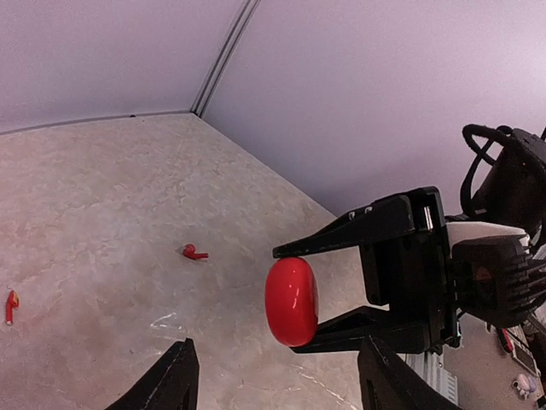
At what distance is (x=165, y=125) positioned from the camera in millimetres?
646

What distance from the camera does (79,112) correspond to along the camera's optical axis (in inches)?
19.93

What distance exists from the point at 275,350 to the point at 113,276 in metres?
0.199

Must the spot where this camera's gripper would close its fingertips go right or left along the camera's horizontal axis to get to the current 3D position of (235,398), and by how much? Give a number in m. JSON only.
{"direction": "left", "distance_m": 0.039}

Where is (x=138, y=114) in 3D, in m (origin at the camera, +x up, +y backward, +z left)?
(0.223, -0.663, 0.330)

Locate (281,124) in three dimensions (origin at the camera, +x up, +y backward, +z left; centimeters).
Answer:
(21.4, -77.8, -2.1)

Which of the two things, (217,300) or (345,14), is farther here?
(345,14)

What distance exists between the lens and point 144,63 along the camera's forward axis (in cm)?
57.4

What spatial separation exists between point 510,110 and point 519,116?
29mm

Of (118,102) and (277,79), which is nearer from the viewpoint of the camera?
(118,102)

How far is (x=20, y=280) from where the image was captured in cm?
21.8

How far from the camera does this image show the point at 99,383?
0.194m

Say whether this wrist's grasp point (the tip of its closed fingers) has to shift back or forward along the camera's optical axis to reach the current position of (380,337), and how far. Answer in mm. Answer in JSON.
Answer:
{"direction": "forward", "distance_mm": 59}

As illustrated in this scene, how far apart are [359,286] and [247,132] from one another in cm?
51.9

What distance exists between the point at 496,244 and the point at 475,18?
2.384ft

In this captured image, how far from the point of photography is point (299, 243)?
0.522ft

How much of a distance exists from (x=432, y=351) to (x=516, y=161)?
41.9cm

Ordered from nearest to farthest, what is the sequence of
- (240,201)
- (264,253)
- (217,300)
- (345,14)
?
(217,300)
(264,253)
(240,201)
(345,14)

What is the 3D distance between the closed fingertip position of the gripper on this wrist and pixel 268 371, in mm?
235

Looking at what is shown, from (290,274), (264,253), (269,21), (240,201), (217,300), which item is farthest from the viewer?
(269,21)

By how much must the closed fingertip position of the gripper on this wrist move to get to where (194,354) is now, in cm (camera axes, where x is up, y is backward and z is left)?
(0.1, 0.5, 2.8)

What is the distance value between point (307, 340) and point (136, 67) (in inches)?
25.21

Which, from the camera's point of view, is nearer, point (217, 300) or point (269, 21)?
point (217, 300)

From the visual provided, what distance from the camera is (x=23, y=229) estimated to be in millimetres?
259

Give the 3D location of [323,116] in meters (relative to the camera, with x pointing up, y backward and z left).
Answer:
(0.223, -0.728, -0.125)

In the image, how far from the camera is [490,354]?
0.518 meters

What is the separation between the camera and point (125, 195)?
0.400m
